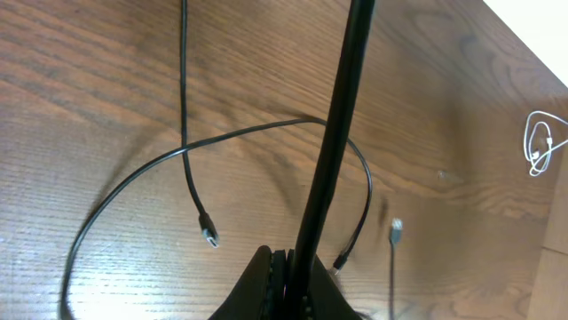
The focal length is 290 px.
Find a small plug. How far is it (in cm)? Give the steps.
Position in the image: (206, 222)
Endpoints: (200, 214), (217, 247)
Apparent size = √((217 − 200)² + (247 − 214)²) = 37 px
Physical size ≈ 3.6 cm
Distance = focal length × physical size / apparent size = 290 × 3.6 / 37 = 28.2 cm
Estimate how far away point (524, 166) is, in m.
0.647
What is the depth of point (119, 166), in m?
0.239
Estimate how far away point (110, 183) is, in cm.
23.7
